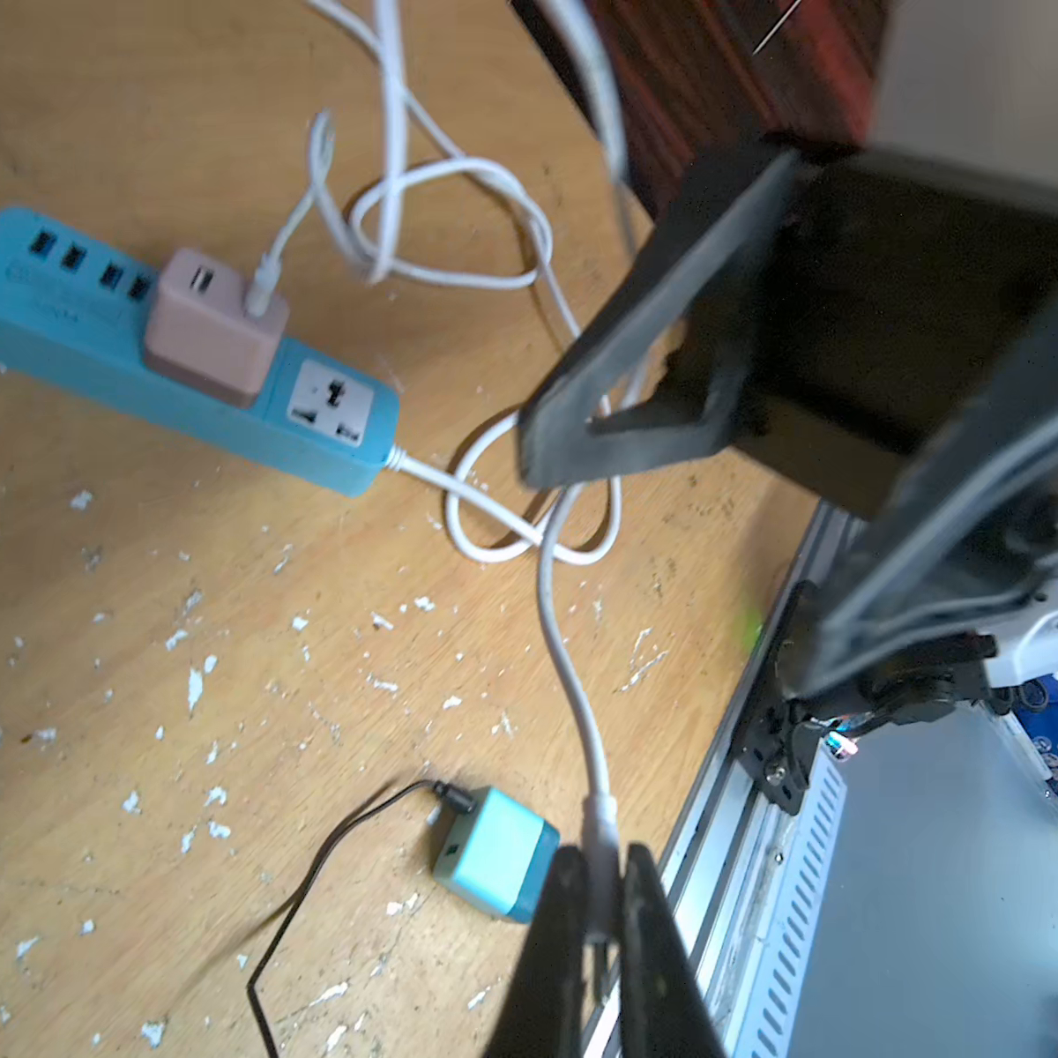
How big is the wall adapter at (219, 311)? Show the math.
Physical size: about 4.7 cm
Edge pixels: (187, 384), (237, 271)
Size in pixels = sqrt((237 - 187)^2 + (384 - 271)^2) = 124 px
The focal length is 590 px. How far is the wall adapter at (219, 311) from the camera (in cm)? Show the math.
Distance from the camera = focal length * physical size / size in pixels = 590 * 4.7 / 124 = 22.4 cm
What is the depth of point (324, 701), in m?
0.26
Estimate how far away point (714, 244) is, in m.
0.11
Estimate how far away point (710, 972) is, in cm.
34.0
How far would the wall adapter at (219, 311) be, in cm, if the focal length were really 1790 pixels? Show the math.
Distance from the camera = focal length * physical size / size in pixels = 1790 * 4.7 / 124 = 67.8 cm
